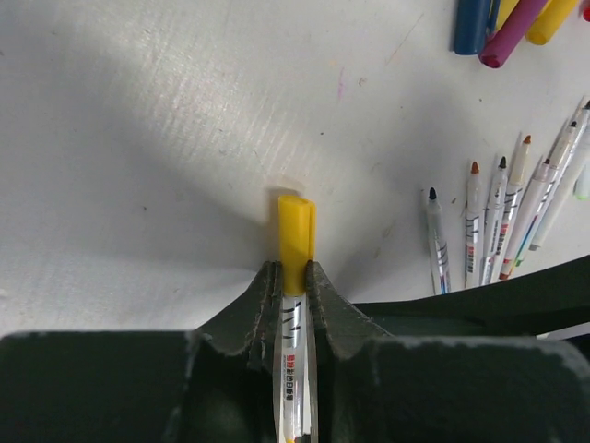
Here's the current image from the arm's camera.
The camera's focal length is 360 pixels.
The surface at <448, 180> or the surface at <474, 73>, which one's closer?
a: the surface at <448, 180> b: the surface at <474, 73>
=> b
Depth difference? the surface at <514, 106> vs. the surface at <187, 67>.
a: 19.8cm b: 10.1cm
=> b
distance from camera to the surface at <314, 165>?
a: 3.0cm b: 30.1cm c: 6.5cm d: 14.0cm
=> d
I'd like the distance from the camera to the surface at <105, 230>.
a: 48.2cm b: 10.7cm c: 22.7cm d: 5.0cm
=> b
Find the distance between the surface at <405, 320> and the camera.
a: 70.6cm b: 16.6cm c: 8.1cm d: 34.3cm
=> b
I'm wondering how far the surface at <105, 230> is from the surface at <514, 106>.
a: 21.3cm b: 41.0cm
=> a
